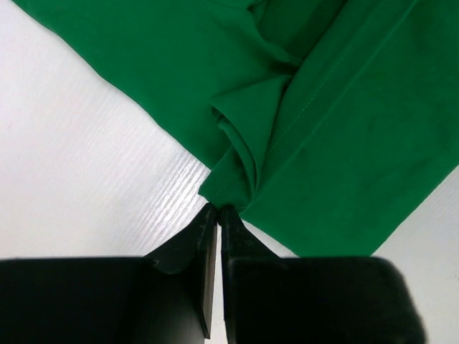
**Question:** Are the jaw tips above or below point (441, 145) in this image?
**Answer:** Below.

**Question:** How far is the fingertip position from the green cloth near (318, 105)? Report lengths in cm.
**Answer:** 8.9 centimetres.

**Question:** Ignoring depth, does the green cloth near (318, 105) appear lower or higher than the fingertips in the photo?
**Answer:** Higher.

